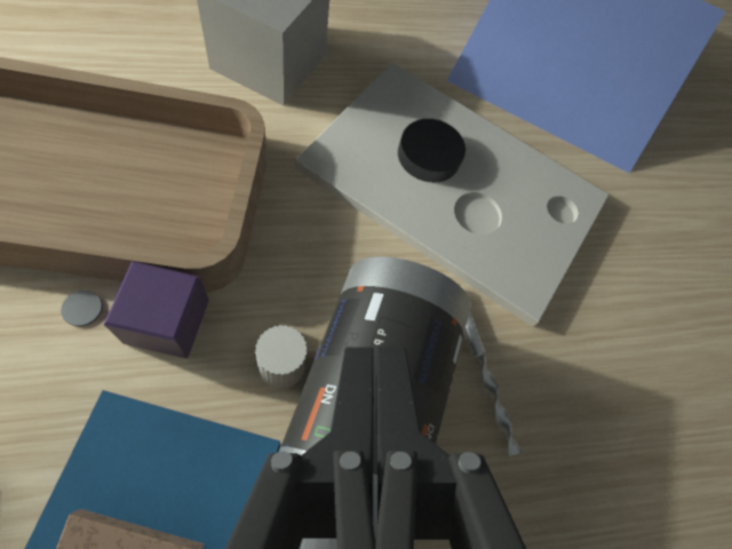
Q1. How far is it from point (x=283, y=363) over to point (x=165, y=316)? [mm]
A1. 55mm

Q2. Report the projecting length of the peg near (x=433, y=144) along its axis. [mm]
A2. 11mm

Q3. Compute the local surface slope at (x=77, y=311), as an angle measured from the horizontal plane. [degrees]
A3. 0 deg

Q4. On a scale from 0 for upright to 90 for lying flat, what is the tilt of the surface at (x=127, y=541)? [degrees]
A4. 77 deg

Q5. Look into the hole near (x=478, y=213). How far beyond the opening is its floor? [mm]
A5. 3mm

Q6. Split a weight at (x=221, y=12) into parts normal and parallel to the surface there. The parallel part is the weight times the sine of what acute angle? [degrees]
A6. 90 deg

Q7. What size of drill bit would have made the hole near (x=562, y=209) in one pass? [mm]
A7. 20mm

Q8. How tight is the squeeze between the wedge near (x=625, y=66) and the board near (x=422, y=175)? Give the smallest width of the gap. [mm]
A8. 19mm

